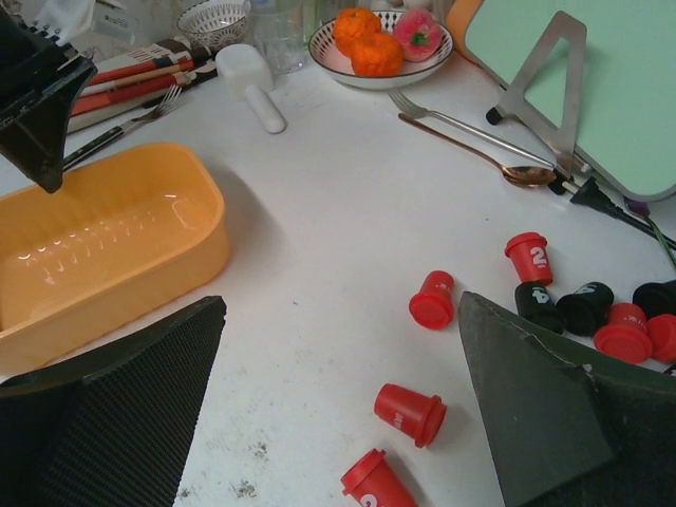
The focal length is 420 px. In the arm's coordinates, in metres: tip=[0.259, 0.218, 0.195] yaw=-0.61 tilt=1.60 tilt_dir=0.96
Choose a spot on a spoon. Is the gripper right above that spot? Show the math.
Spoon: pixel (522, 174)
Going straight down, the gripper lands at: (347, 455)
Gap right in the picture ≈ 0.189 m
Gap up in the picture ≈ 0.270 m
Picture right, in the arm's axes = (cos(yaw), sin(yaw)) = (cos(-0.61), sin(-0.61)) = (0.820, -0.573)
Picture up, in the arm's axes = (-sin(yaw), cos(yaw)) = (0.573, 0.820)
Move = gap right × picture right + gap up × picture up = 0.189 × (0.820, -0.573) + 0.270 × (0.573, 0.820) = (0.310, 0.113) m
Goal = tip + move = (0.259, 0.218) + (0.310, 0.113) = (0.569, 0.331) m
Distance to move = √(0.310² + 0.113²) = 0.330 m
Lined up (within 0.02 m)? 0.330 ≥ 0.02, so no
